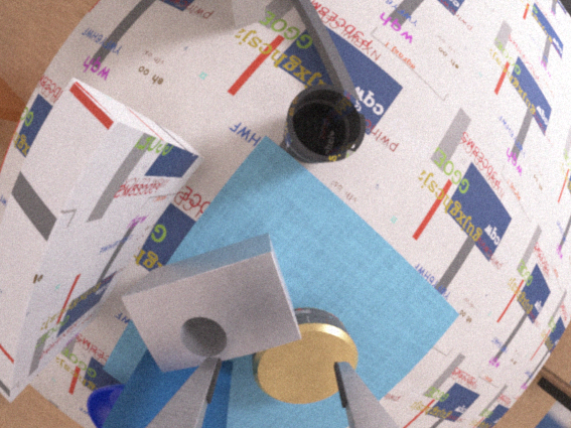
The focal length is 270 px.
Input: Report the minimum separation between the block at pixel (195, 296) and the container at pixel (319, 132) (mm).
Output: 56
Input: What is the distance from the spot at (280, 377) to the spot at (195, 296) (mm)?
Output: 98
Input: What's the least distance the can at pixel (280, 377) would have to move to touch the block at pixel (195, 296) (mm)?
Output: 5
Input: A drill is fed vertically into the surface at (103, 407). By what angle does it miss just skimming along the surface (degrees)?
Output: 41
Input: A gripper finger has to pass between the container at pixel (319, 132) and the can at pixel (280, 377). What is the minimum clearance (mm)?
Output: 111
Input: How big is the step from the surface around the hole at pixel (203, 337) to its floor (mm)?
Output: 42
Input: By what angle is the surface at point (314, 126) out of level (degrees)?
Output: 0
